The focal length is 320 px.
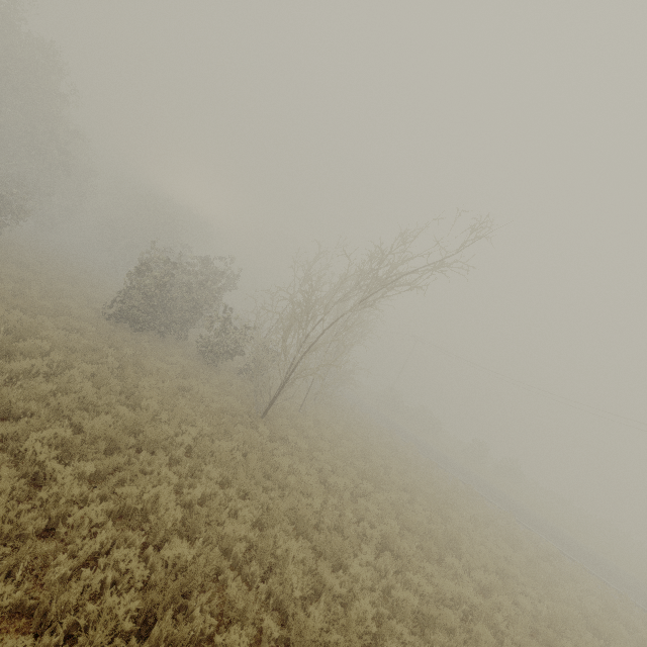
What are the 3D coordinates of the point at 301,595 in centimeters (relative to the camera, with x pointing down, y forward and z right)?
(501, 595, -40)

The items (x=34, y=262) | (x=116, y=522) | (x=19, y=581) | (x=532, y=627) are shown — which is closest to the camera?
(x=19, y=581)

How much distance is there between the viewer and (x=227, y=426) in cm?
1152

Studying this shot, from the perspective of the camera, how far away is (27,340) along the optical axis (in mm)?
10367

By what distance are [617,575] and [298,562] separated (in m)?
22.7

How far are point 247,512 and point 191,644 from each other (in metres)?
2.96

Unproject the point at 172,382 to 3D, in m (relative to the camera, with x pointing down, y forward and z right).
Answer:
(2.36, 12.88, -6.02)

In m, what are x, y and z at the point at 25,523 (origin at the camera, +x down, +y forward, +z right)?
(2.98, 4.83, -4.44)

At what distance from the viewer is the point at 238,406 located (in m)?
14.4

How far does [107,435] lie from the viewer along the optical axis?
24.8 ft

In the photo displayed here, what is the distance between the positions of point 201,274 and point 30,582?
21.5m

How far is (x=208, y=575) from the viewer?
5852 mm

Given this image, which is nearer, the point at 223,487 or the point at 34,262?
the point at 223,487

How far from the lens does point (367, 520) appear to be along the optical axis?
10.5 m

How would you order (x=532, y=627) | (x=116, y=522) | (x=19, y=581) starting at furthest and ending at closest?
(x=532, y=627) > (x=116, y=522) > (x=19, y=581)

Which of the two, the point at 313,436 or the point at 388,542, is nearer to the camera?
the point at 388,542

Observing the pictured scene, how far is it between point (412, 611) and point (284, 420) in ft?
30.6

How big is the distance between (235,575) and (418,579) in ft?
15.2

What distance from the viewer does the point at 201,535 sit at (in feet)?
20.5

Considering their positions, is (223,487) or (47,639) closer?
(47,639)

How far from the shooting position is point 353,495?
1229 centimetres
